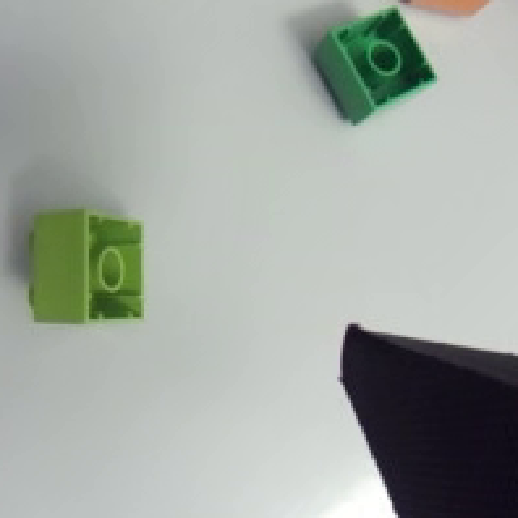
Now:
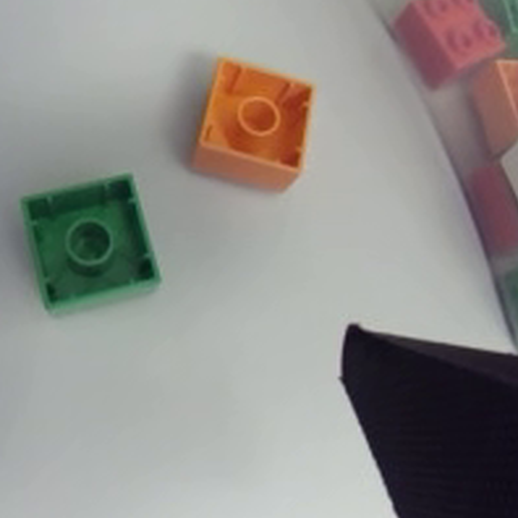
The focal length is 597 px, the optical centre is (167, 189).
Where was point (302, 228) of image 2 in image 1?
[481, 45]
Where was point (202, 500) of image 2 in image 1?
[472, 254]
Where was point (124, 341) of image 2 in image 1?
[396, 140]
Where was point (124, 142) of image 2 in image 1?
out of view
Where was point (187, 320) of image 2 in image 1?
[431, 119]
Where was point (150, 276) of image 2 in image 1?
[422, 81]
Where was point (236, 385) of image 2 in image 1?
[473, 163]
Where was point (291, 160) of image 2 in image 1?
out of view
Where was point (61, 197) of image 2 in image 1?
[348, 31]
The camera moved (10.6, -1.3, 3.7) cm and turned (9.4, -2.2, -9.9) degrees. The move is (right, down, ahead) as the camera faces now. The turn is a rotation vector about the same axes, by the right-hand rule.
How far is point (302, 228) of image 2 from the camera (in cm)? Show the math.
Match in image 1: (481, 45)
Lens distortion: too large to triangulate
Depth by eye: about 18.9 cm
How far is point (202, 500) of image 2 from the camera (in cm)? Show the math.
Match in image 1: (472, 254)
Lens distortion: too large to triangulate
Depth by eye: about 15.8 cm
